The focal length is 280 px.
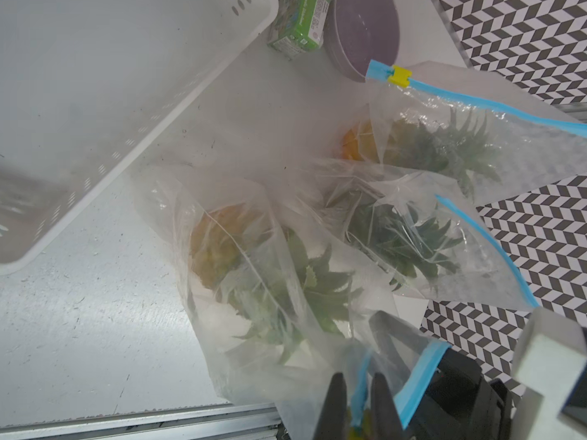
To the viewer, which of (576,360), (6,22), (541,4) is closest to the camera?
(576,360)

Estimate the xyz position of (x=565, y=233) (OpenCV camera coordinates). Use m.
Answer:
(0.593, 0.027, 0.520)

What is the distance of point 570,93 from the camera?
0.52m

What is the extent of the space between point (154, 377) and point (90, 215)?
0.20 metres

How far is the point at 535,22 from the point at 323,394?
2.143 ft

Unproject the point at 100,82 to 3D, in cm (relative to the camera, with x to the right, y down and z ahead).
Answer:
(-17.5, -11.9, 28.8)

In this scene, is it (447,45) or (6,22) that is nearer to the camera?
(6,22)

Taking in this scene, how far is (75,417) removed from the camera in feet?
1.09

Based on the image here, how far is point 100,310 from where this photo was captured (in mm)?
326

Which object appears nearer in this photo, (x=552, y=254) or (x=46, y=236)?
(x=46, y=236)

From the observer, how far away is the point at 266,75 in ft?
1.19

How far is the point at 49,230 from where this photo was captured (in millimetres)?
226

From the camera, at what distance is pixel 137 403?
1.183 feet

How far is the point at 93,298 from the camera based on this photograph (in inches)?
12.62

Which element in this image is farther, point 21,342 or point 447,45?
point 447,45

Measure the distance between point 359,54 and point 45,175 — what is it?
0.38m

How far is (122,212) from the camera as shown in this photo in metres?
0.32

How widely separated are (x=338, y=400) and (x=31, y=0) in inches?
14.02

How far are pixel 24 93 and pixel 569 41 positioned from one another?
766 mm

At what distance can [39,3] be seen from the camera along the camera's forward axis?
10.30 inches

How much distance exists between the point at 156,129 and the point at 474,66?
67.3 cm

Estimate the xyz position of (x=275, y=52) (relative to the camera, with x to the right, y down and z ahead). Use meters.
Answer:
(-0.020, -0.200, 0.361)

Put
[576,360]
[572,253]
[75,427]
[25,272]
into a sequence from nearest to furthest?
[576,360] < [25,272] < [75,427] < [572,253]
